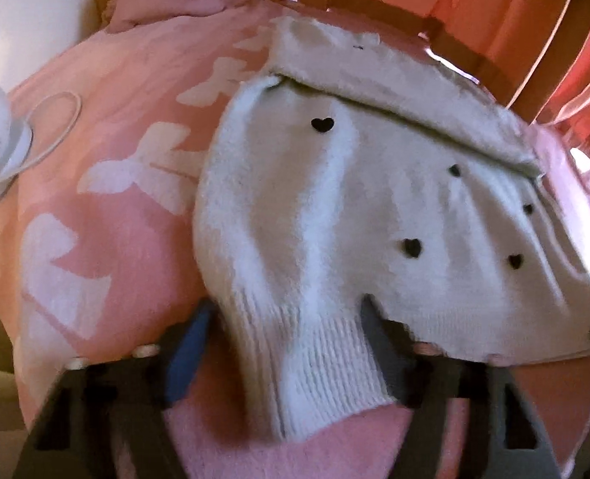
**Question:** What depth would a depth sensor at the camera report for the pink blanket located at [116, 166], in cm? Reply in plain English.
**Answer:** Estimated at 15.8 cm.

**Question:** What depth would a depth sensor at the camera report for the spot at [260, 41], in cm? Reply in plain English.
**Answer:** Estimated at 29.7 cm.

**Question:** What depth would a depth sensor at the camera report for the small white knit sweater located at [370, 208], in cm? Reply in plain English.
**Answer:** Estimated at 17.7 cm.

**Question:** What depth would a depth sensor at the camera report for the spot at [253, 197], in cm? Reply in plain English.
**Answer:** Estimated at 15.7 cm.

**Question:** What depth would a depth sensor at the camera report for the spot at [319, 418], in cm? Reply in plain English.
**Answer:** Estimated at 10.9 cm.

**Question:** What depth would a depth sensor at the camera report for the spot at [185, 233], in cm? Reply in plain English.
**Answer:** Estimated at 14.5 cm.

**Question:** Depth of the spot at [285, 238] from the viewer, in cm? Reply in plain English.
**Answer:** About 14.2 cm.

